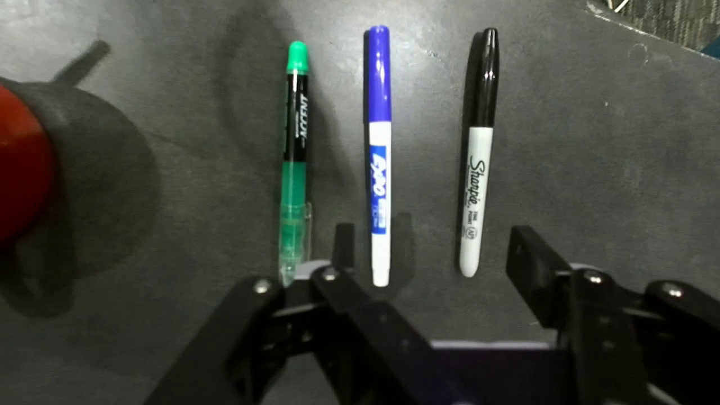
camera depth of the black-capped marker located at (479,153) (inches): 8.6
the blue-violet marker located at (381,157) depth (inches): 8.1
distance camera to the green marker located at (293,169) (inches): 8.0
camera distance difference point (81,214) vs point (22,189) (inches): 1.1
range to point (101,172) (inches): 7.7
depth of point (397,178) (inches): 8.9
